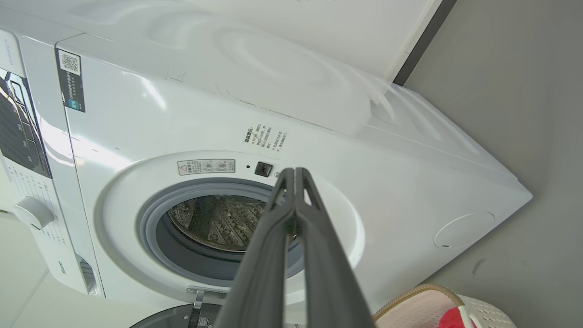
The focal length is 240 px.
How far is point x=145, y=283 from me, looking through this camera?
521 mm

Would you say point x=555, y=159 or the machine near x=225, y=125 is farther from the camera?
point x=555, y=159

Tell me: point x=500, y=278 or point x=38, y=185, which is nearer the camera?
point x=38, y=185

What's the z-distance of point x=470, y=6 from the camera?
655 mm

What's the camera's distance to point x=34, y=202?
358 mm

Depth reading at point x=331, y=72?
575 mm

